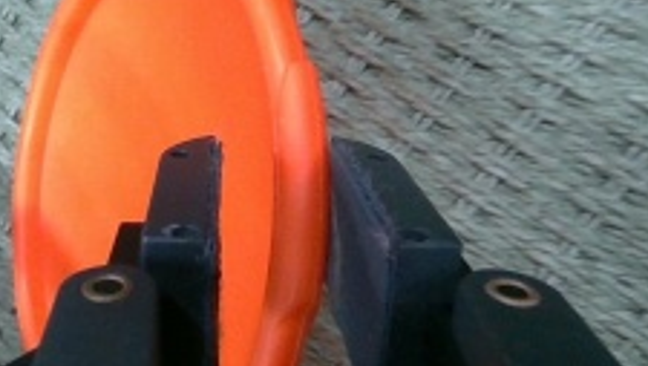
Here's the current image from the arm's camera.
> how far is it the orange plate at (162, 85) to the surface at (519, 220)
No need to be exact. Tell me briefly.
Around 11 centimetres.
> If you stretched a string from the green woven basket at (534, 12) straight to the surface at (637, 266), how long would it be? No need to be exact. Tell me briefly.
~8 centimetres
> Which lies at a shorter distance from the camera: the orange plate at (162, 85) or the surface at (358, 263)? Tell me briefly.
The surface at (358, 263), I think.
